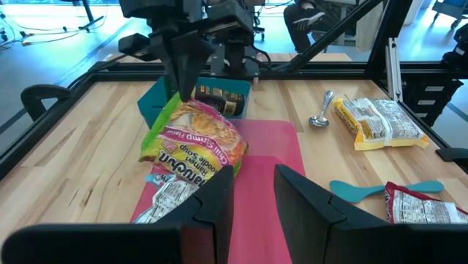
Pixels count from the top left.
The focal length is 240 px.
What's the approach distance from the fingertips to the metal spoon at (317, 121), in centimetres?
The gripper's remaining advance to be level with the metal spoon at (317, 121) is 34.5 cm.
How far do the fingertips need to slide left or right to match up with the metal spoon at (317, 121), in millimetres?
To line the gripper up with the metal spoon at (317, 121), it needs to move 148 mm right.
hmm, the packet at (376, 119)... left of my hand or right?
For alignment with the packet at (376, 119), the direction of travel is right.
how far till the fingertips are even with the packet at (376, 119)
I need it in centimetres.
The approach-axis offset between the TCP and the packet at (376, 119) is 30.8 cm.
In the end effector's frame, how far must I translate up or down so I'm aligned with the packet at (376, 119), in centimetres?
The TCP, moving up or down in the tool frame to center on the packet at (376, 119), needs to go 6.4 cm down.
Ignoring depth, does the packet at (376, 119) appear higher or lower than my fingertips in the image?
In the image, the packet at (376, 119) appears higher than the fingertips.
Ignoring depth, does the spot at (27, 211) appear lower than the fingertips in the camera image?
Yes.
